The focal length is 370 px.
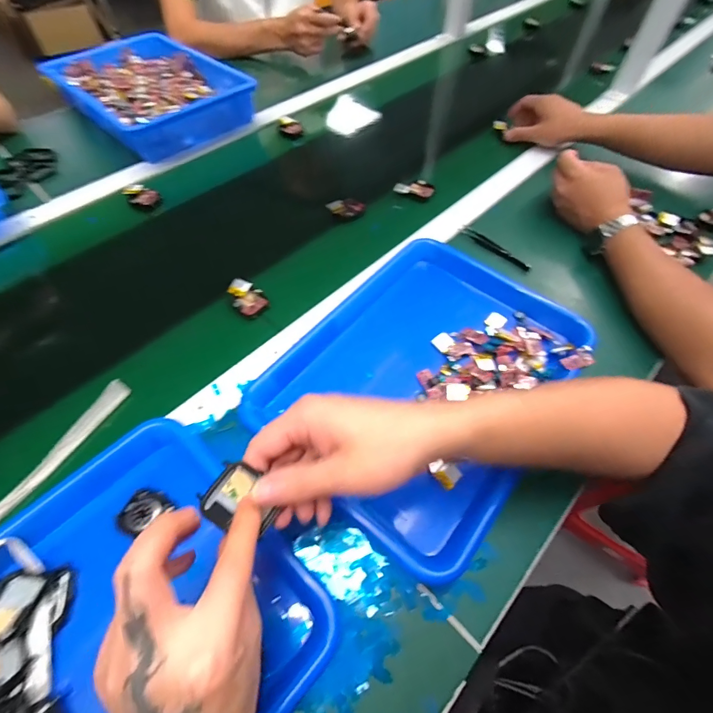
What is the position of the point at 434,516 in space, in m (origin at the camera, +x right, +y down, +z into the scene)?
(0.070, 0.144, 0.335)

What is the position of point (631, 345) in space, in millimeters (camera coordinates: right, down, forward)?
(335, -14, 453)

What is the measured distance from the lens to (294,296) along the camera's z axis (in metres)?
0.48

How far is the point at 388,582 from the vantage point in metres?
0.31

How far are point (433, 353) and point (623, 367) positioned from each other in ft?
0.81

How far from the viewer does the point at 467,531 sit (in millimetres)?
326

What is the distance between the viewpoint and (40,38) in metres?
1.61

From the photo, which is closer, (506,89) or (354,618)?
(354,618)

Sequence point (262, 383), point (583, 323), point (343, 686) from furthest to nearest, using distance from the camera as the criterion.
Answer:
point (583, 323) > point (262, 383) > point (343, 686)

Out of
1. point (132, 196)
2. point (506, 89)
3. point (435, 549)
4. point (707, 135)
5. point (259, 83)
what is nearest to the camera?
point (435, 549)

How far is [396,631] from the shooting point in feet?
0.95

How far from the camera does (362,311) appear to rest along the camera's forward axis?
1.432 ft

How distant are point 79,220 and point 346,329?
43.2 centimetres

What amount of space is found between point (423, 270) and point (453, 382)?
0.17 m

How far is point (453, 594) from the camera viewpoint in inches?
12.02

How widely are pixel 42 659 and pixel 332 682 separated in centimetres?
20.9

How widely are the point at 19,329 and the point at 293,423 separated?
76.9 centimetres

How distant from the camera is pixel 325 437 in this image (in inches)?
9.00

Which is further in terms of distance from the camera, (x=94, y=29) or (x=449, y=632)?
(x=94, y=29)

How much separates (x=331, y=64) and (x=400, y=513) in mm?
1347

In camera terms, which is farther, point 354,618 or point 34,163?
point 34,163

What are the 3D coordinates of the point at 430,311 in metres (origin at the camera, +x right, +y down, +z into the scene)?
(0.091, -0.055, 0.457)

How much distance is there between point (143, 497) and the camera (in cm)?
32.6
